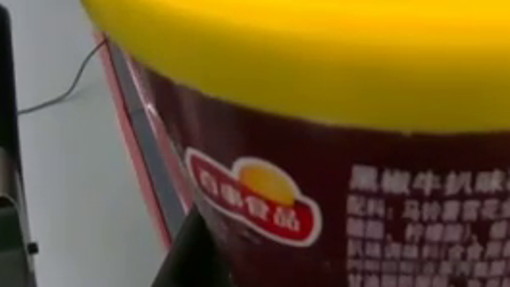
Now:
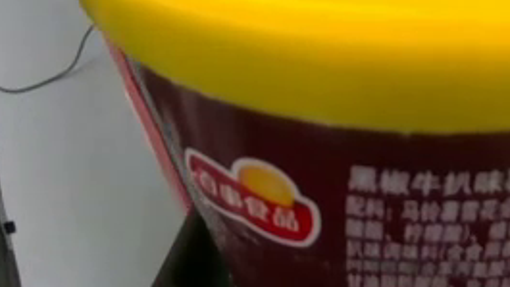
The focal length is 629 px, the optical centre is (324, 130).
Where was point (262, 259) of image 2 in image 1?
on the gripper
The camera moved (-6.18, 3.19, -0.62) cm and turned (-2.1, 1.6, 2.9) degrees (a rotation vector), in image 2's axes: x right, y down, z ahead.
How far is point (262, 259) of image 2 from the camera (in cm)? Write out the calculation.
In image 1: it moves with the camera, so can't triangulate
Depth by eye: about 6.2 cm
